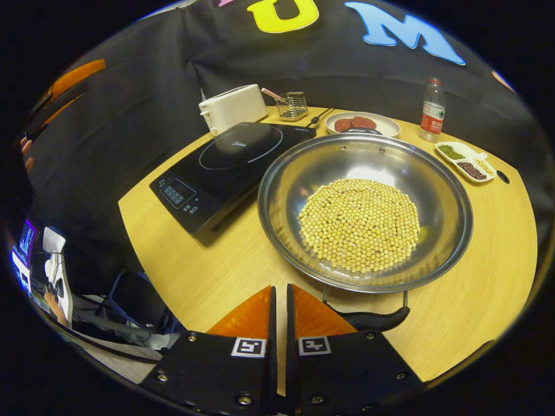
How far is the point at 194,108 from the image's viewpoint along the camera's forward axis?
0.838 meters

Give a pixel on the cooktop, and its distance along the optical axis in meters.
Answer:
(230, 167), 0.332 meters

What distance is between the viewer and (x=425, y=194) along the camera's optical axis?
0.216m

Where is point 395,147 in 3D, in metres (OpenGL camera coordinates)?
(0.194, 0.114, -0.246)

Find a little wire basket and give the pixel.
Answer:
[292,106]

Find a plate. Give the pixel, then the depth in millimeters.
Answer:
(362, 123), 428 millimeters

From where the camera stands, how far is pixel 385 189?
0.259 metres

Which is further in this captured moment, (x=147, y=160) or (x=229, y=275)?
(x=147, y=160)

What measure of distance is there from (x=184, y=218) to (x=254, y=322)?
0.225 metres

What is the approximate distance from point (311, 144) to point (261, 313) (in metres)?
0.271

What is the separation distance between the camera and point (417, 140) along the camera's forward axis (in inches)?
14.71

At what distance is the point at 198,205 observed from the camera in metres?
0.274

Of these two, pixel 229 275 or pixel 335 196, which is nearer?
pixel 229 275

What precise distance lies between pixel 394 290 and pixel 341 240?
0.112m

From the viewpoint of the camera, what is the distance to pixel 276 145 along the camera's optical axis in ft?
1.180

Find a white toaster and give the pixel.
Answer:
[233,107]

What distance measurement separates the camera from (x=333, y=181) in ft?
0.956

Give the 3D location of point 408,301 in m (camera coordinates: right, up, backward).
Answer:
(0.158, -0.127, -0.154)

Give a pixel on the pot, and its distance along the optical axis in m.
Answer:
(366, 211), 0.242 m

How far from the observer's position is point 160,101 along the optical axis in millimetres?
791

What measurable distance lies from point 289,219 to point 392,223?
14.4cm

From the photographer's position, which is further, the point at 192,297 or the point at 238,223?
the point at 238,223

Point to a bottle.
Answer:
(432, 111)
